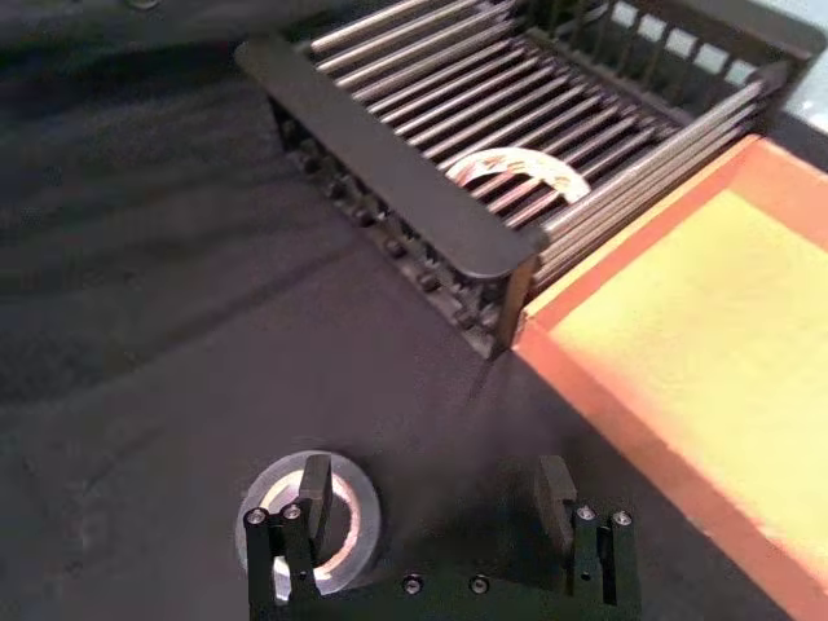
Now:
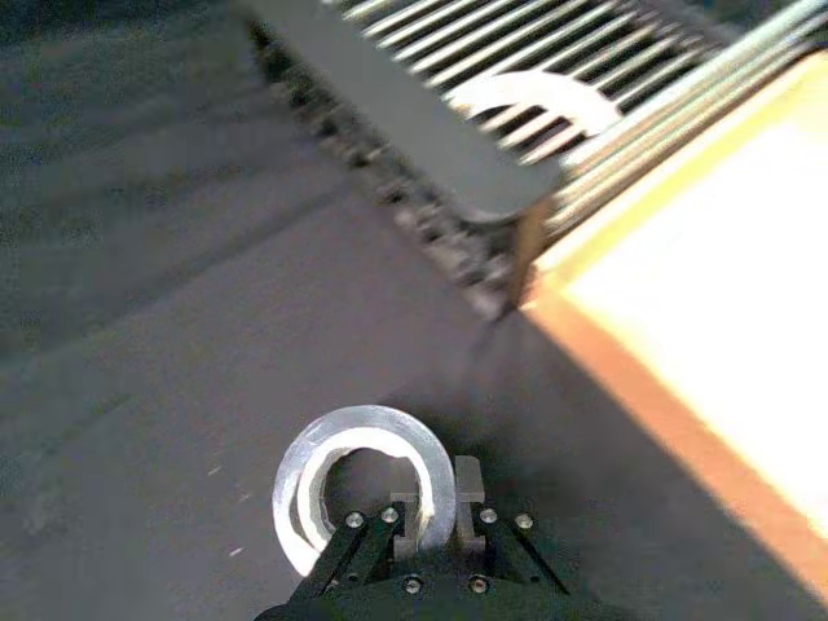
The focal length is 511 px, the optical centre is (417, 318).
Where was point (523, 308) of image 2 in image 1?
[515, 348]
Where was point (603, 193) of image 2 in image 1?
[578, 251]
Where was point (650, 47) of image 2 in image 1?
[613, 125]
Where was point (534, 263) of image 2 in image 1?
[524, 309]
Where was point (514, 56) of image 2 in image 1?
[496, 133]
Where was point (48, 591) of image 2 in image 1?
[95, 602]
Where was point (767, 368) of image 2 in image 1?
[722, 398]
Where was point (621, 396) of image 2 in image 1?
[598, 423]
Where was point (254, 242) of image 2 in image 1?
[275, 291]
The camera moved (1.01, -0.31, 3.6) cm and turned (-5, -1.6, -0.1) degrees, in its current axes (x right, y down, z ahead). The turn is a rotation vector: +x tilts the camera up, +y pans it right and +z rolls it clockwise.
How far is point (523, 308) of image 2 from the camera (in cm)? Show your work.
Same point in image 1: (515, 348)
Lens distortion: small
With the camera's turn undone = (515, 348) rotated by (5, 1.6, 0.1) degrees = (530, 304)
Disparity in x = 530 - 523 = 7 px, too small to triangulate
Depth ≈ 23.9 cm
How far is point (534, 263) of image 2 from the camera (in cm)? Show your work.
Same point in image 1: (524, 309)
Lens distortion: small
With the camera's turn undone = (524, 309) rotated by (5, 1.6, 0.1) degrees = (540, 264)
Disparity in x = 540 - 534 = 6 px, too small to triangulate
Depth ≈ 21.1 cm
